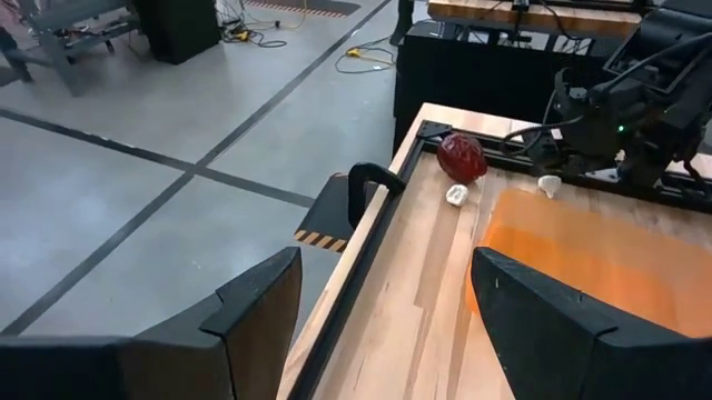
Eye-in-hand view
Gust hitting the orange bin at (x=643, y=271) on its centre-facing side: would it move left or right in the photo?
Answer: right
Would you need to add to the orange bin at (x=643, y=271)'s x-coordinate to reach the centre's x?
Answer: no
